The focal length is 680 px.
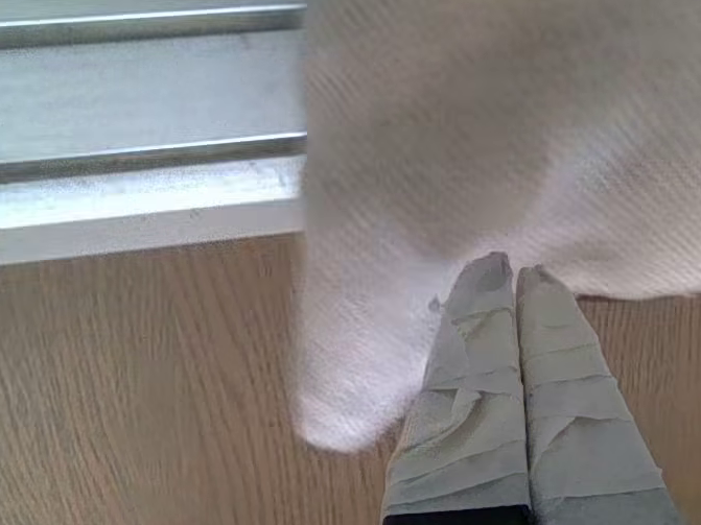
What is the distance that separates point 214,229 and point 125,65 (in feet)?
0.207

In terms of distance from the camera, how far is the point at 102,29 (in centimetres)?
23.4

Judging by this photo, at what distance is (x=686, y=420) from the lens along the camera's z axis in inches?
14.65

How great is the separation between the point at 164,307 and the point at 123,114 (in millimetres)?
110

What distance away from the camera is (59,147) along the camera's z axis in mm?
245

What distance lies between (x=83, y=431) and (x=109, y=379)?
0.031 m

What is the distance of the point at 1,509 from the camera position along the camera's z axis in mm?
350

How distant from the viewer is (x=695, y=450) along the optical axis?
37.9 cm

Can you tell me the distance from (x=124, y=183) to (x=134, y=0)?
0.059 metres

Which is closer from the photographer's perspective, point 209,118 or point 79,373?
point 209,118

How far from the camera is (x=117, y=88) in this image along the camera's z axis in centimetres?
24.0

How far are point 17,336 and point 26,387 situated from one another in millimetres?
26

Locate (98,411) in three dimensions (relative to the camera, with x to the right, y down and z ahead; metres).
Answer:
(-0.118, 0.072, 0.338)

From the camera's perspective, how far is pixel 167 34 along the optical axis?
0.237 meters

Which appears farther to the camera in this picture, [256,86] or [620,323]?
[620,323]

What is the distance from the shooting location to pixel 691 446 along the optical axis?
378 millimetres

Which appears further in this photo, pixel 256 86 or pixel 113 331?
pixel 113 331

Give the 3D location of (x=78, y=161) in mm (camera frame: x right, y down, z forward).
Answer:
(-90, -34, 247)

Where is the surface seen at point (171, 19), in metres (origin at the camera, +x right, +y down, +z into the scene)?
(-0.056, -0.078, 0.235)

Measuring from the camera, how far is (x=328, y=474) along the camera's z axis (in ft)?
1.189

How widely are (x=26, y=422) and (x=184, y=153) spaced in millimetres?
170
